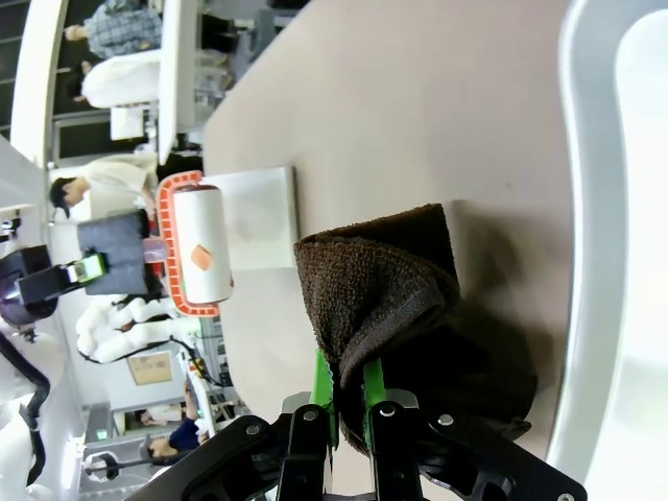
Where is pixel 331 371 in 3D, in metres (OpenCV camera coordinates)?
(-0.002, 0.037, 0.121)

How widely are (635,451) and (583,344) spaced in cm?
6.6

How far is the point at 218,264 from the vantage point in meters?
0.327

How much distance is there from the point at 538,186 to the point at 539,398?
10.5 centimetres

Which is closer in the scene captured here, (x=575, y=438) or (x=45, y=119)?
(x=575, y=438)

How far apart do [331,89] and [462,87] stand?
0.486 ft

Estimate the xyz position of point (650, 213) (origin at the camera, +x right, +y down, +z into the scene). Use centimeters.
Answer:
(11.9, -1.7, 10.9)

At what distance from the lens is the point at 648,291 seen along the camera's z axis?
112mm

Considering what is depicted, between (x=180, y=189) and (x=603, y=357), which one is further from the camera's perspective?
(x=180, y=189)

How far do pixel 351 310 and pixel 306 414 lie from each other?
3.9 centimetres

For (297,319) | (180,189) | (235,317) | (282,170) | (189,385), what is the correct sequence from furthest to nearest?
1. (189,385)
2. (235,317)
3. (297,319)
4. (282,170)
5. (180,189)

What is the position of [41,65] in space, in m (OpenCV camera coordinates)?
(-3.714, -2.431, 3.241)

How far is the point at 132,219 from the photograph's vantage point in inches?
12.80

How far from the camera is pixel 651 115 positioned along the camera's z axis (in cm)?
10.0

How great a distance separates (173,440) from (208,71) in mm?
3206

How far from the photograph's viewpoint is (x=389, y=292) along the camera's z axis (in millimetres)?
121

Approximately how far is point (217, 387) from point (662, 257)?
2303 mm

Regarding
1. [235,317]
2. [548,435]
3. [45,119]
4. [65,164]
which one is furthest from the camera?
[65,164]

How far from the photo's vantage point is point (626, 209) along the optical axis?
0.116m

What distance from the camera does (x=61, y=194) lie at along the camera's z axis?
71.11 inches

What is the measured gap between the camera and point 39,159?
3.639 metres

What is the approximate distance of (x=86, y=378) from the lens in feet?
13.679

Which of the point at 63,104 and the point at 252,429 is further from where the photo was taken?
the point at 63,104
